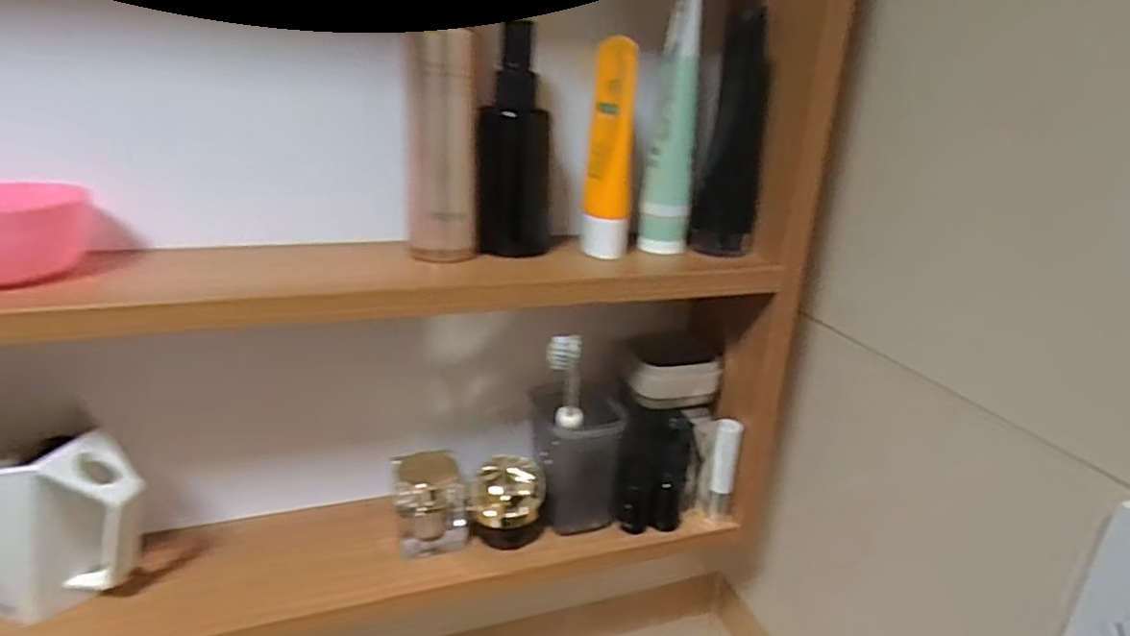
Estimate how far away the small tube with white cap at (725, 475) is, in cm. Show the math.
Edge pixels: (731, 418), (715, 519)
Actual size ≈ 7.4 cm
Apparent size = sqrt((731 - 715)^2 + (519 - 418)^2) = 102 px
Focal length ≈ 660 px
Depth = focal length * actual size / apparent size = 660 * 7.4 / 102 = 47.9 cm
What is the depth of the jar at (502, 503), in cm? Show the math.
Edge pixels: (506, 454), (506, 550)
Actual size ≈ 6.6 cm
Apparent size = 550 - 454 = 96 px
Depth = focal length * actual size / apparent size = 660 * 6.6 / 96 = 45.4 cm
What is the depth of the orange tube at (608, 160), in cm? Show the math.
Edge pixels: (615, 35), (604, 259)
Actual size ≈ 13.8 cm
Apparent size = sqrt((615 - 604)^2 + (259 - 35)^2) = 224 px
Depth = focal length * actual size / apparent size = 660 * 13.8 / 224 = 40.7 cm
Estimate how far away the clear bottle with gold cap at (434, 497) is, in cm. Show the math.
Edge pixels: (428, 450), (428, 555)
Actual size ≈ 7.1 cm
Apparent size = 555 - 450 = 105 px
Depth = focal length * actual size / apparent size = 660 * 7.1 / 105 = 44.6 cm
